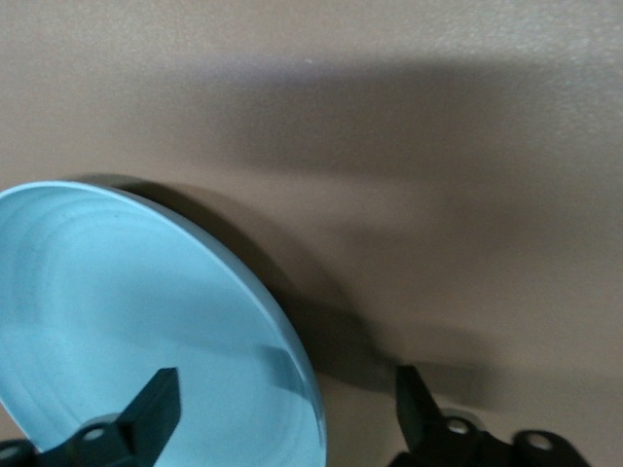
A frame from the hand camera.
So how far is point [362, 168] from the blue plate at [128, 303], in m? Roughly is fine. I get 0.13 m.
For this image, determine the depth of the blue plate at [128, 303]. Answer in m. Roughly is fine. 0.19 m from the camera.
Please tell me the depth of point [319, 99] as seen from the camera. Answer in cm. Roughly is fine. Its depth is about 13 cm.
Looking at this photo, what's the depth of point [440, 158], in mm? 120 mm, roughly.
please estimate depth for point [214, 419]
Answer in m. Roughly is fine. That's 0.19 m.
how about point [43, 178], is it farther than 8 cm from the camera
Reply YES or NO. YES
